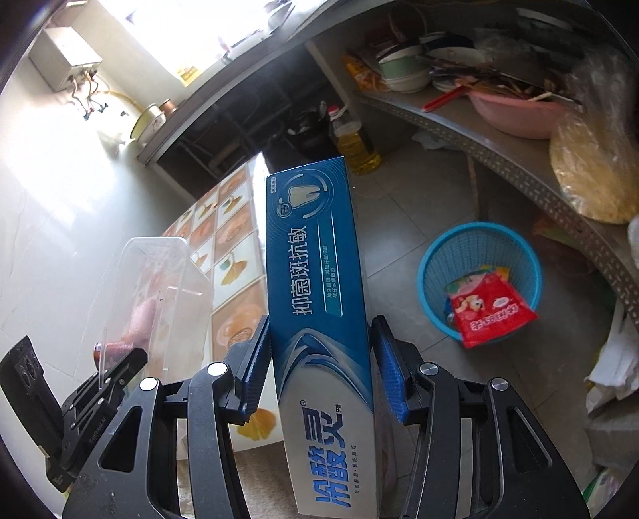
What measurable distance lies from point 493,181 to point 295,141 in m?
0.958

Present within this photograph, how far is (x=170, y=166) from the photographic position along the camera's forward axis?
1118mm

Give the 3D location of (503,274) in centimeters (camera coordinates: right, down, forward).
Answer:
(38.0, 2.6, 42.7)

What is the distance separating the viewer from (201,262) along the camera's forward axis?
0.395 metres

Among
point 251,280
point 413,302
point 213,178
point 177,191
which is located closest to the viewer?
point 251,280

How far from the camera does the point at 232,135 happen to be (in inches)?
53.23

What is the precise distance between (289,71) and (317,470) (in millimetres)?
1534

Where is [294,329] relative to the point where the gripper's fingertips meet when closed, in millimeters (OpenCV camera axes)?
(-15, -9, -30)

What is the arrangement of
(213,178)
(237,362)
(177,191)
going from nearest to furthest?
(237,362) → (177,191) → (213,178)

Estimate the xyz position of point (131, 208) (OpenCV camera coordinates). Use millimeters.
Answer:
(-832, -233, 786)

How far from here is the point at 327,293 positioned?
10.1 cm

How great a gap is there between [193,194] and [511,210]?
150.4cm

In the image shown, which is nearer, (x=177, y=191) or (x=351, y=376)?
(x=351, y=376)

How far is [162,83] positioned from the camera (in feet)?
3.371

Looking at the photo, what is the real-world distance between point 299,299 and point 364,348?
34 millimetres

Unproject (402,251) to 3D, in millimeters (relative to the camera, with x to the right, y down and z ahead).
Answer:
(240, -35, 757)

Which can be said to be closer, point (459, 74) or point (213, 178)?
point (459, 74)

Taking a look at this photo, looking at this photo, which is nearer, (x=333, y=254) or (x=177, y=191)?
(x=333, y=254)

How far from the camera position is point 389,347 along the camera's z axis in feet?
0.285

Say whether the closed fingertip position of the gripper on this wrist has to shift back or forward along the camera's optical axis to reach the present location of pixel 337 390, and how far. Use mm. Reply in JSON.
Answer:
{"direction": "back", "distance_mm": 41}

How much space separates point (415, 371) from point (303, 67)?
4.987ft

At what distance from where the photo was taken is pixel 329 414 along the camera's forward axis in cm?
8.6

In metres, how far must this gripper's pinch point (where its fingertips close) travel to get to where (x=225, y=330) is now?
0.183

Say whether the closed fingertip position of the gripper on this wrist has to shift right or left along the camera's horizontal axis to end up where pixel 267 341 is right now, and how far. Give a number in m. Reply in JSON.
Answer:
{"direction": "left", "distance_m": 0.026}

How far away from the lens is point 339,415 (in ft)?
0.280

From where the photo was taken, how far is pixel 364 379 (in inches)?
3.49

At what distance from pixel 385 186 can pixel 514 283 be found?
2.181ft
